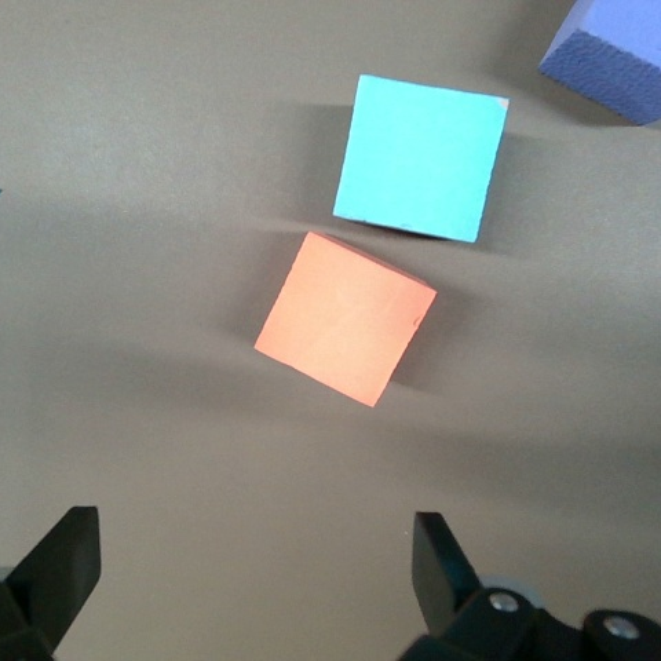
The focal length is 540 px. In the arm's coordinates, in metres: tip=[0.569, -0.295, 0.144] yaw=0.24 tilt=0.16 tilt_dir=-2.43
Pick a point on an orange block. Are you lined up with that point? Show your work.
Orange block: at (346, 316)
Spot straight below the gripper: (310, 401)
Offset right in the image ≈ 0.023 m
Offset up in the image ≈ 0.058 m
Image right, in the arm's axes = (cos(yaw), sin(yaw)) = (cos(0.24), sin(0.24)) = (0.971, 0.238)
Image up, in the arm's axes = (-sin(yaw), cos(yaw)) = (-0.238, 0.971)
Move = offset right × image right + offset up × image up = 0.023 × (0.971, 0.238) + 0.058 × (-0.238, 0.971) = (0.009, 0.062) m
New position = tip + move = (0.569, -0.295) + (0.009, 0.062) = (0.578, -0.233) m
Distance to move = √(0.009² + 0.062²) = 0.063 m
Lined up (within 0.02 m)? 0.063 ≥ 0.02, so no
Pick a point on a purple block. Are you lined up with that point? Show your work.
Purple block: at (649, 58)
Spot straight below the gripper: (310, 401)
Offset right in the image ≈ 0.140 m
Offset up in the image ≈ 0.157 m
Image right, in the arm's axes = (cos(yaw), sin(yaw)) = (cos(0.24), sin(0.24)) = (0.971, 0.238)
Image up, in the arm's axes = (-sin(yaw), cos(yaw)) = (-0.238, 0.971)
Move = offset right × image right + offset up × image up = 0.140 × (0.971, 0.238) + 0.157 × (-0.238, 0.971) = (0.099, 0.186) m
New position = tip + move = (0.569, -0.295) + (0.099, 0.186) = (0.668, -0.109) m
Distance to move = √(0.099² + 0.186²) = 0.211 m
Lined up (within 0.02 m)? 0.211 ≥ 0.02, so no
